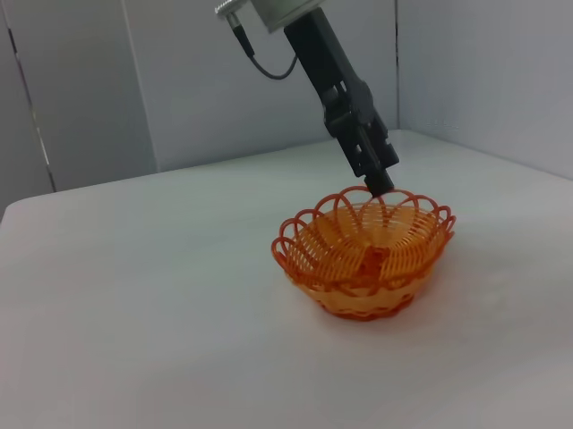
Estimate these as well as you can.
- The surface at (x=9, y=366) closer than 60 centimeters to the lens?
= Yes.
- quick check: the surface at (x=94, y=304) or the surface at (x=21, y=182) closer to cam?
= surface at (x=94, y=304)
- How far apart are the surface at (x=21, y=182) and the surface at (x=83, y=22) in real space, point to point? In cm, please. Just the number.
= 32.6
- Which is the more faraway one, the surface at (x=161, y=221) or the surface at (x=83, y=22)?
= surface at (x=83, y=22)
